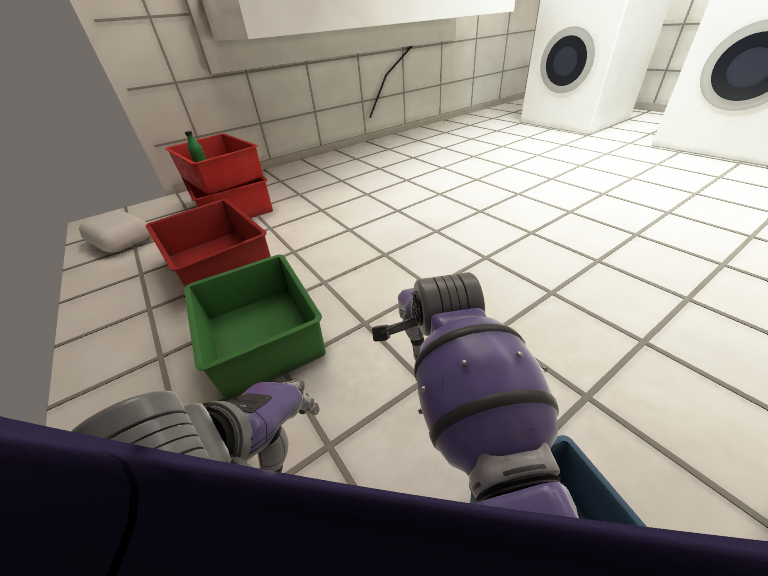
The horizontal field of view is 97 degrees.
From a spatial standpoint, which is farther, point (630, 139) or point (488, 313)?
point (630, 139)

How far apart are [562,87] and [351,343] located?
2681 mm

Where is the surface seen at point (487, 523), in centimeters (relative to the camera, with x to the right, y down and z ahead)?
(0.6, 1.4, 2.0)

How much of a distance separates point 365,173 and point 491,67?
6.791 ft

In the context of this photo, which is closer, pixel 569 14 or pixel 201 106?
pixel 201 106

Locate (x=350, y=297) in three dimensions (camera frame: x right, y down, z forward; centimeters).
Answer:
(-12.5, 3.6, 126.5)

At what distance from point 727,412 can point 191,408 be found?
1.149 metres

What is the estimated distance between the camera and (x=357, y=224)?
171.3 cm

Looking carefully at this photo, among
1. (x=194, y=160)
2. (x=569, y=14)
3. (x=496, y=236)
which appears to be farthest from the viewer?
(x=569, y=14)

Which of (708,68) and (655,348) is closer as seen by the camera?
(655,348)

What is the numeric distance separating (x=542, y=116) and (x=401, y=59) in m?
1.240

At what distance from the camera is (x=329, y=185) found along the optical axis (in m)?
2.148

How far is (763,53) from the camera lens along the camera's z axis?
5.655 ft

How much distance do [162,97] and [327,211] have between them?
1204mm

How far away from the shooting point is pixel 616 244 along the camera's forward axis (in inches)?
55.44

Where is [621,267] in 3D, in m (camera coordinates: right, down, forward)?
(0.905, -0.078, 1.287)

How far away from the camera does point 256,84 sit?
2211 millimetres

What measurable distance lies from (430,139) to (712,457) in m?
2.602

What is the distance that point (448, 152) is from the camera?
8.151 feet

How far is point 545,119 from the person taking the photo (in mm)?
2771

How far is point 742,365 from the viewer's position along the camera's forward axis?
918mm

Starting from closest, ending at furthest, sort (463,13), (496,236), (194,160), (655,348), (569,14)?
(655,348) < (496,236) < (194,160) < (463,13) < (569,14)

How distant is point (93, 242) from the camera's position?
162.3cm
